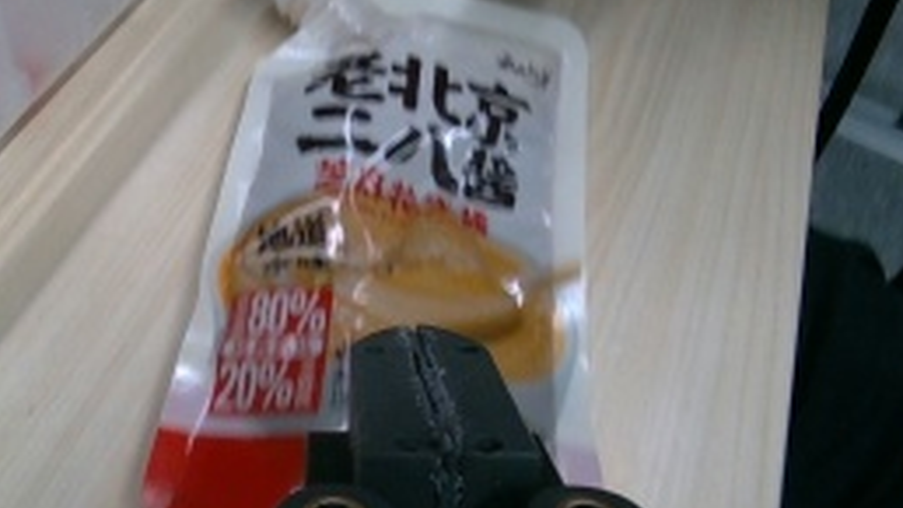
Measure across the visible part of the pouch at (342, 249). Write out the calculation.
Actual size ≈ 9.2 cm
Edges: (210, 222), (581, 298)
Size in pixels = √((581 - 210)² + (298 - 222)²) = 379 px
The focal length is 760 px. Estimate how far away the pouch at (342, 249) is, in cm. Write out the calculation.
Depth = focal length × actual size / size in pixels = 760 × 9.2 / 379 = 18.4 cm
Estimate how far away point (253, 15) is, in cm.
22.0
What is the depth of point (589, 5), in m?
0.24
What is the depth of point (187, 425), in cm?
15.3
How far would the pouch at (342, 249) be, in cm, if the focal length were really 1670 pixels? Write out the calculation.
Depth = focal length × actual size / size in pixels = 1670 × 9.2 / 379 = 40.5 cm
